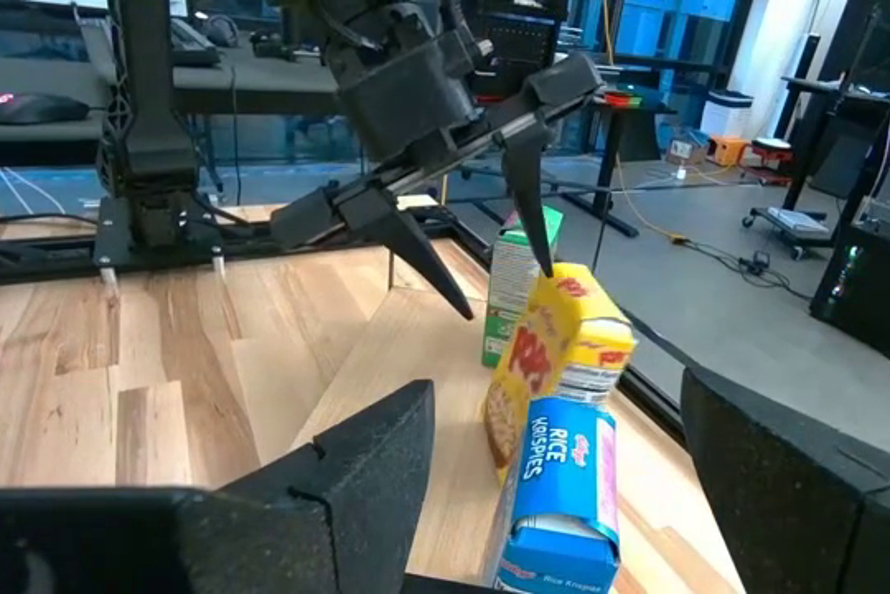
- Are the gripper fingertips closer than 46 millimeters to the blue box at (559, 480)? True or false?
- False
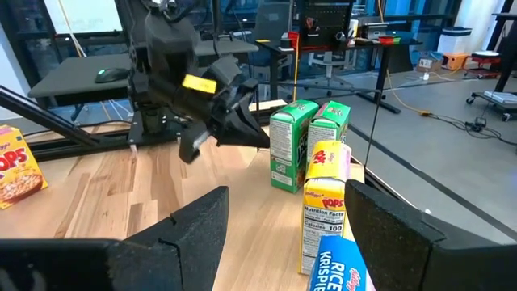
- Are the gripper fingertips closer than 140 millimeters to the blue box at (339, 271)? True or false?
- True
